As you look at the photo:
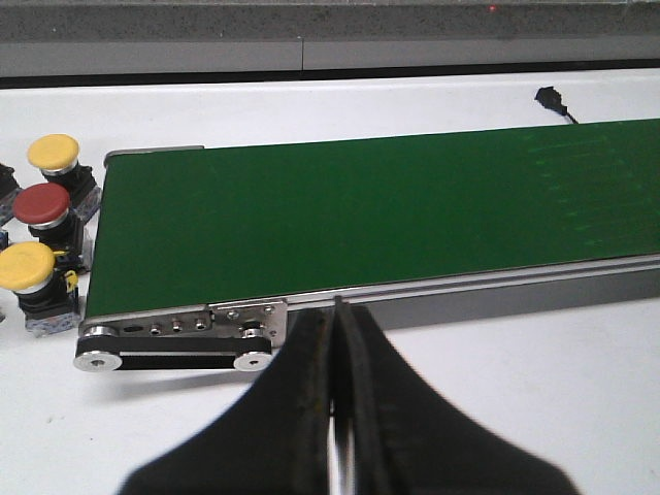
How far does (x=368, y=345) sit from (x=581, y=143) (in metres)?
0.45

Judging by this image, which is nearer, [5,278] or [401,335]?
[5,278]

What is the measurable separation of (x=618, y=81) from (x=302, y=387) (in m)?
0.72

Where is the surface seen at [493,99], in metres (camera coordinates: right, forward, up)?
(0.195, 0.615, 0.153)

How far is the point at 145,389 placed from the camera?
370mm

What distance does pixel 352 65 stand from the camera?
2.026 ft

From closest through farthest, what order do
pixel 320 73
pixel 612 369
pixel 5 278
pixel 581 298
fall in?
pixel 5 278 → pixel 612 369 → pixel 581 298 → pixel 320 73

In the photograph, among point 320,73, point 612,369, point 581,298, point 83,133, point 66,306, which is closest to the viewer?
point 66,306

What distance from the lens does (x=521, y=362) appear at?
1.323ft

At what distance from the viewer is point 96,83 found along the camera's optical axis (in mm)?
578

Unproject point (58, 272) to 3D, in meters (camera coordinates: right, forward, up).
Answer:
(-0.196, 0.368, -0.033)

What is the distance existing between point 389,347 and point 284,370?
0.80 inches

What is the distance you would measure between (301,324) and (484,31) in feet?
1.93

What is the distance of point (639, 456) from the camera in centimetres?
36.2

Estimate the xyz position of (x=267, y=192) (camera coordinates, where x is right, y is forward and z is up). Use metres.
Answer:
(-0.051, 0.405, 0.027)

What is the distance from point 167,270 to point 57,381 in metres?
0.12

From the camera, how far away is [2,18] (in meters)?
0.50

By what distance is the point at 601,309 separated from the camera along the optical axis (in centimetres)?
44.0

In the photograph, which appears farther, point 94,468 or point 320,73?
point 320,73

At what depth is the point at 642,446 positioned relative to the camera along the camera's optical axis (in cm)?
36.7

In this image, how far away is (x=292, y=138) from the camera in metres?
0.55

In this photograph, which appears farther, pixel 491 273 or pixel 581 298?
pixel 581 298

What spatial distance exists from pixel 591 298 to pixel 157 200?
0.37 meters
